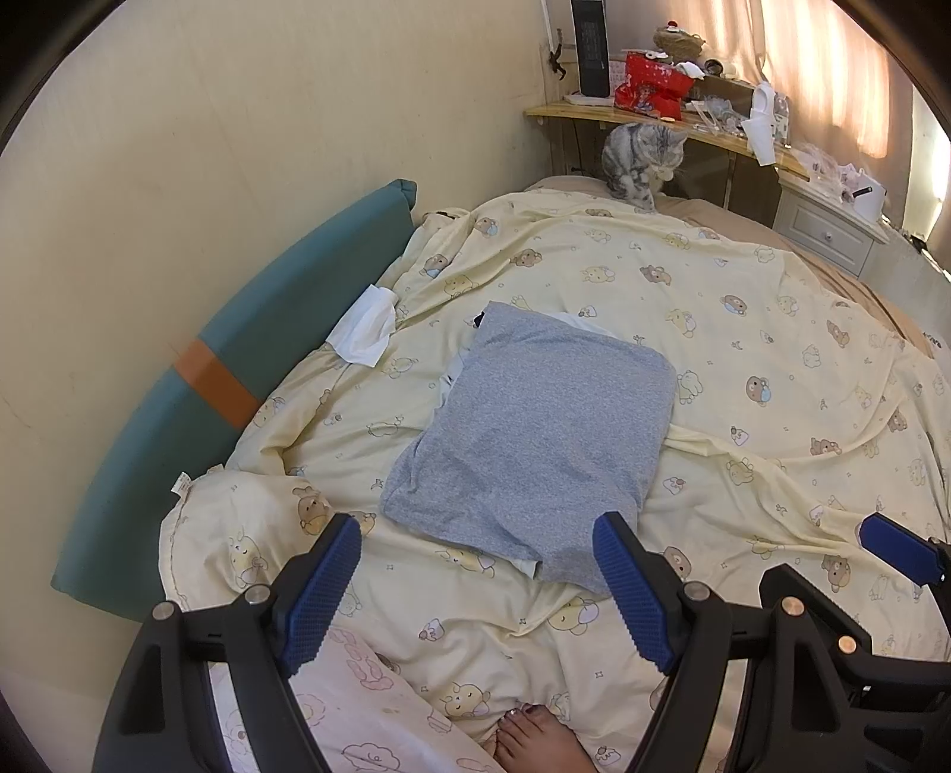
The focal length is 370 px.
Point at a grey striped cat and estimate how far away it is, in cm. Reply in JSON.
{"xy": [639, 161], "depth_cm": 68.1}
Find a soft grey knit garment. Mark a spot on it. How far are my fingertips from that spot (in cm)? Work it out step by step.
Where the fingertips would meet: pixel (477, 505), depth ~ 13.1 cm
Soft grey knit garment: pixel (529, 440), depth ~ 41.4 cm
Forward = object depth - fingertip depth = 41.4 - 13.1 = 28.3 cm
Right of the fingertips ~ 5.9 cm
Down from the fingertips ~ 0.1 cm
Straight-line distance = sqrt(forward**2 + right**2 + down**2) = sqrt(28.3**2 + 5.9**2 + 0.1**2) = 28.9 cm
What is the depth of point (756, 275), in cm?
53.6
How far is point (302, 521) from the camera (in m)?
0.349
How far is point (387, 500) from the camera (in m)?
0.405
